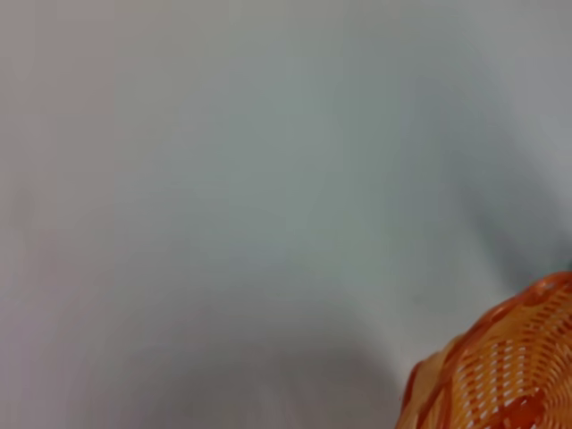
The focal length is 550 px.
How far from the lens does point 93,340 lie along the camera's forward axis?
11.42 inches

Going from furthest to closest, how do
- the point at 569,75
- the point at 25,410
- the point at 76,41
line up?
the point at 569,75
the point at 76,41
the point at 25,410

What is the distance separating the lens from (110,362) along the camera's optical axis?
28.9 cm

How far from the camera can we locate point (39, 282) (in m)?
0.291

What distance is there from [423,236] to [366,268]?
0.046 m

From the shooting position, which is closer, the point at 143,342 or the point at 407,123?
the point at 143,342

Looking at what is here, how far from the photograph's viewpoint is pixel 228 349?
307 mm

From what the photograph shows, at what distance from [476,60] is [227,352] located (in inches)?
10.64

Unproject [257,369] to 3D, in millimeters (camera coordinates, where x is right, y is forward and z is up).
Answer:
(-15, 308, -84)

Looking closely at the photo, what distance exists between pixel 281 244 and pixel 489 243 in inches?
5.56

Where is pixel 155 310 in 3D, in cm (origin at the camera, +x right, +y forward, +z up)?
(-7.2, 30.2, -4.9)

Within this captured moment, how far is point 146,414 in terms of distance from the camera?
0.289 meters

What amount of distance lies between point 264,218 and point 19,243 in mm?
135

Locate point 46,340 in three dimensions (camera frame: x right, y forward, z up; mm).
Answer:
(-123, 285, -62)

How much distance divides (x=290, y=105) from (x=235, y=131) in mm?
41

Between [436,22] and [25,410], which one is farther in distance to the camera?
[436,22]

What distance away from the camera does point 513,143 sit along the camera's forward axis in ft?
1.269

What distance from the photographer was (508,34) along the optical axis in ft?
1.351

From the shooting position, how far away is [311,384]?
0.313 m

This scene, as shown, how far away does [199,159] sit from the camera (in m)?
0.332

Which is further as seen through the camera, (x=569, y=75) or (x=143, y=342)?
(x=569, y=75)

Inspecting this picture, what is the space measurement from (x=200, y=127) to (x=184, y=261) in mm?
85

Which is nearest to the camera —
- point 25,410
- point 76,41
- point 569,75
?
point 25,410
